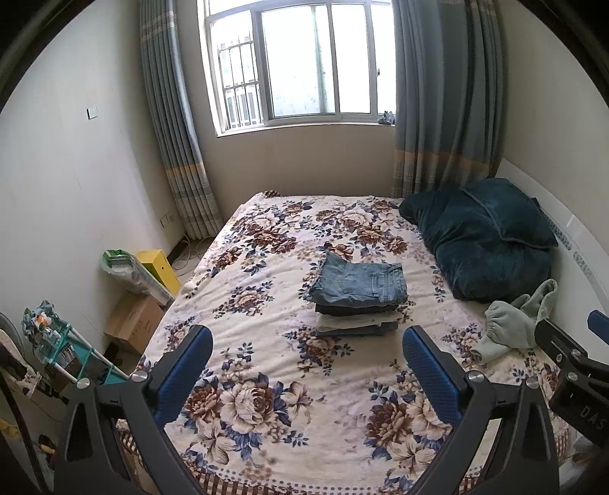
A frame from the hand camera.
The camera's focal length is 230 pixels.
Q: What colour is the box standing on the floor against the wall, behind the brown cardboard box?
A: Yellow
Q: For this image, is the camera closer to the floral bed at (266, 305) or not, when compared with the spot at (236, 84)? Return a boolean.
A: True
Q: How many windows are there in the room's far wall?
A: There is one window in the far wall.
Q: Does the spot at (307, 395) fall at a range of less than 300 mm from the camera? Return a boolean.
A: False
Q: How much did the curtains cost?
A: Can't tell from the photo
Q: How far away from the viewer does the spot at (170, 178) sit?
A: 1876 mm
